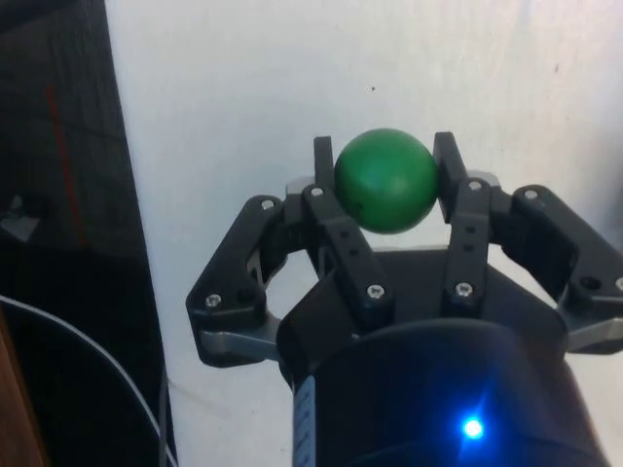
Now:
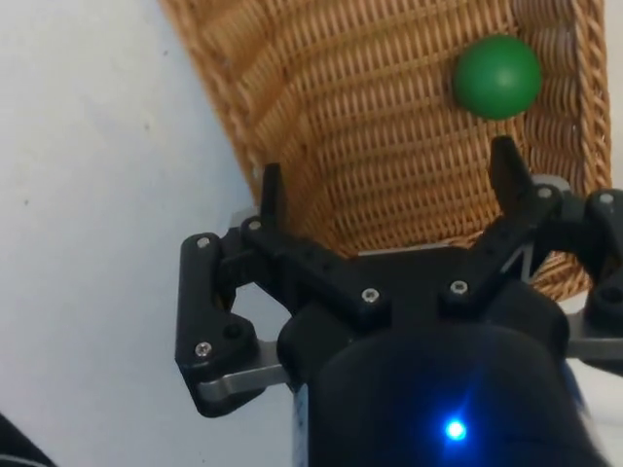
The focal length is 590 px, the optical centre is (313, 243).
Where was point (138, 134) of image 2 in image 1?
[542, 72]
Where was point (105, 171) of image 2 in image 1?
[477, 93]
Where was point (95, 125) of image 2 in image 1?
[509, 46]
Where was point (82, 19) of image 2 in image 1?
out of view
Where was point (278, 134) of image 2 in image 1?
out of view
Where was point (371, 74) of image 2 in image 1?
out of view
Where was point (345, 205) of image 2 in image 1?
out of view
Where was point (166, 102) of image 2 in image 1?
[596, 55]
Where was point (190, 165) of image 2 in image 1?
[562, 122]
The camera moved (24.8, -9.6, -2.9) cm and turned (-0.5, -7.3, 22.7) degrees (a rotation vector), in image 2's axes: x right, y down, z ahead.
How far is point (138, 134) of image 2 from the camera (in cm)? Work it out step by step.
In image 1: (542, 72)
Lens distortion: small
Without the rotation = (542, 72) rotated by (0.5, 7.3, -22.7) degrees = (540, -37)
Disparity in x = 540 - 138 = 402 px
Pixels from centre = 540 - 313 = 227 px
Depth = (focal length × move right - pixels from centre × move ahead) / disparity = (590 × 24.8 - 227 × (-2.9)) / 402 = (14632 - (-658.3)) / 402 = 15290.3 / 402 = 38.0 cm
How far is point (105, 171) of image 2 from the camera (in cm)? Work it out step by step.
In image 1: (477, 93)
Lens distortion: small
Without the rotation = (477, 93) rotated by (0.5, 7.3, -22.7) degrees = (484, 13)
Disparity in x = 484 - 105 = 379 px
Pixels from centre = 484 - 313 = 171 px
Depth = (focal length × move right - pixels from centre × move ahead) / disparity = (590 × 24.8 - 171 × (-2.9)) / 379 = (14632 - (-495.9)) / 379 = 15127.9 / 379 = 39.9 cm
